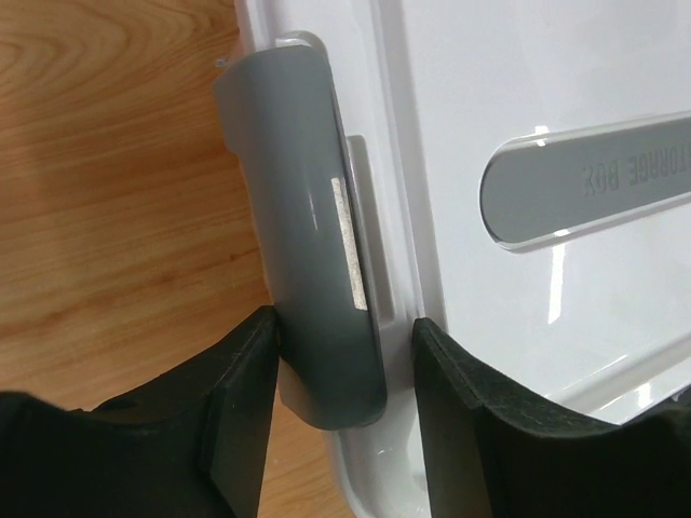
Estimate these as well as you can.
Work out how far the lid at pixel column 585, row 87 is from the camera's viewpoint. around 6.3 inches
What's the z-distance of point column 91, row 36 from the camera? around 9.0 inches
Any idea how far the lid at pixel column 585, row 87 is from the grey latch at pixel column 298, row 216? around 4.5 inches
